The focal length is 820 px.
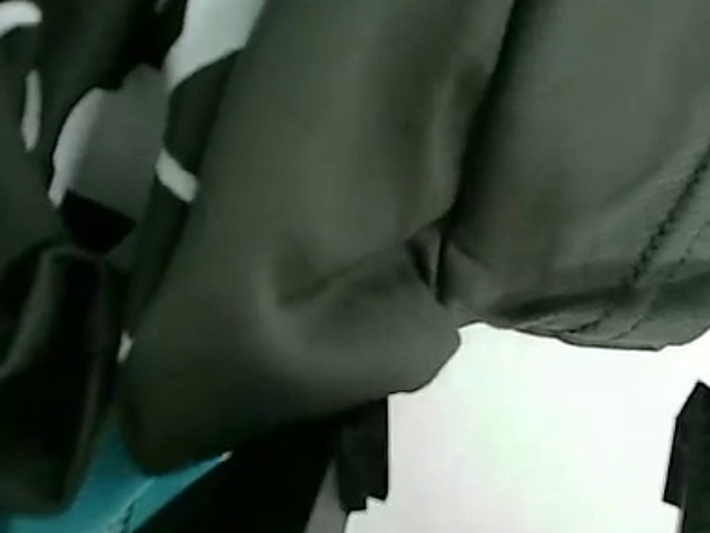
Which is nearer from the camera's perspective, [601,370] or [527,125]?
[527,125]

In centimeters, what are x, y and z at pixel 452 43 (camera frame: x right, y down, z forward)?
(1.2, -2.7, 10.0)

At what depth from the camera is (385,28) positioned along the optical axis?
95 millimetres

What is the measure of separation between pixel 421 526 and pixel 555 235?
8.0cm

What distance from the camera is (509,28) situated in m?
0.10

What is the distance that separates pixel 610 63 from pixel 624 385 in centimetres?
7.6

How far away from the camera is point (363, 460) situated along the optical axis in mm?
121

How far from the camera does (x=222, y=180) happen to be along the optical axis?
0.10m

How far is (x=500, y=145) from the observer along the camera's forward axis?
112 mm

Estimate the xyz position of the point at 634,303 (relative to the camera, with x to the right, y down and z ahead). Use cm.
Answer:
(4.9, 0.6, 14.1)

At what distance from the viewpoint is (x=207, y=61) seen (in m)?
0.10

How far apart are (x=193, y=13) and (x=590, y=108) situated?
5.3 centimetres

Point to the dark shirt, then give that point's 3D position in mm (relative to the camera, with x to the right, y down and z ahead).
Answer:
[573, 85], at (29, -24, 108)

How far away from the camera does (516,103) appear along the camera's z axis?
0.11 meters

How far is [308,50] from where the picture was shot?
3.70 inches

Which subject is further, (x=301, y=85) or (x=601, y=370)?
(x=601, y=370)
